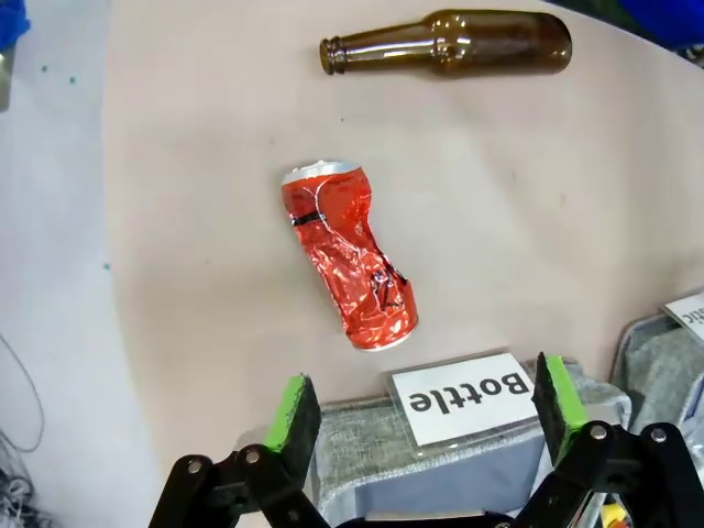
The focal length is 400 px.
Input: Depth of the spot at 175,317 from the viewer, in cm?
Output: 27.5cm from the camera.
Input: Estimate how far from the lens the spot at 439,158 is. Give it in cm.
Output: It's 29.2cm away.
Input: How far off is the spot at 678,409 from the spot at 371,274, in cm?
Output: approx 32.7cm
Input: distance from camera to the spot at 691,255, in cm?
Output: Looks like 38.2cm.
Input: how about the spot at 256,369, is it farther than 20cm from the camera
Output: Yes
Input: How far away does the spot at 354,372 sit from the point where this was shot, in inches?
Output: It's 12.3in away.
